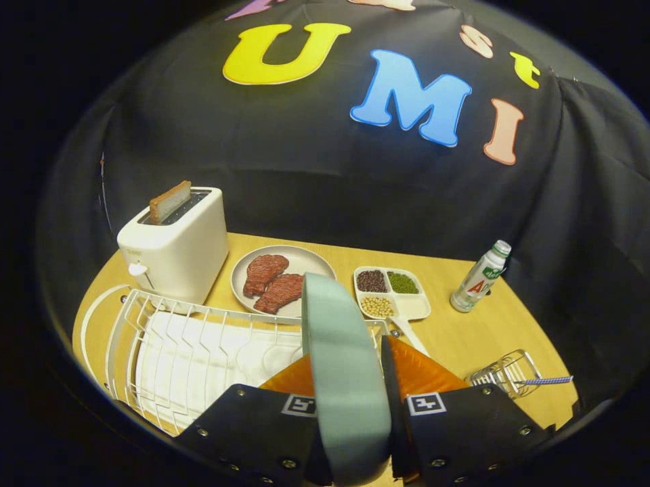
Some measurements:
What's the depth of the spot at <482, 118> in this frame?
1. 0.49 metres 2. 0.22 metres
1
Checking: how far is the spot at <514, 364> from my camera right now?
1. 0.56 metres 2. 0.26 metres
2
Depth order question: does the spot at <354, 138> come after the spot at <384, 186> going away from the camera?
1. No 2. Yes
1
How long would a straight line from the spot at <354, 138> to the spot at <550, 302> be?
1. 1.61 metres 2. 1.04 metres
2
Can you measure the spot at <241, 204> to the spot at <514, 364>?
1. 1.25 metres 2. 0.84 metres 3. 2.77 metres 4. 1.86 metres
2
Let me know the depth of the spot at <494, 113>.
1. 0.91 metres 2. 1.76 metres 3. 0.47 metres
3
